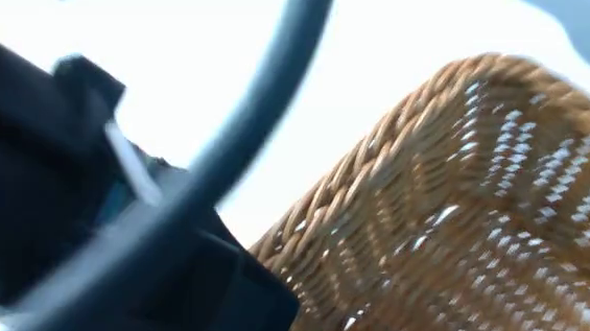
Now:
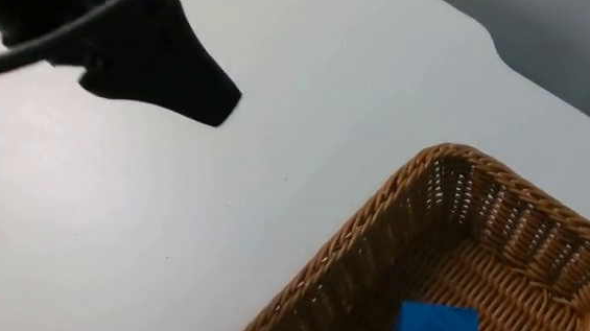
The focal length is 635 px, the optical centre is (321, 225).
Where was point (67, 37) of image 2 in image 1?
moved
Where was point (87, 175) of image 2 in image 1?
hidden
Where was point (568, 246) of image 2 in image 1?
out of view
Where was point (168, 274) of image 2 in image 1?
out of view
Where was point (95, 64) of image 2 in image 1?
moved
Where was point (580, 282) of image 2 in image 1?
out of view
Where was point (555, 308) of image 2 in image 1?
out of view
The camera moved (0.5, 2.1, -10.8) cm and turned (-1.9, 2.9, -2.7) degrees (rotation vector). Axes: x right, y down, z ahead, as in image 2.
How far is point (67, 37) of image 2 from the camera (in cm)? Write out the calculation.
In image 1: it moved, so can't triangulate
Depth by eye ≈ 22.1 cm
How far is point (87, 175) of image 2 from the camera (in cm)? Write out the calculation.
In image 1: hidden, so can't triangulate
Depth by eye ≈ 52.3 cm
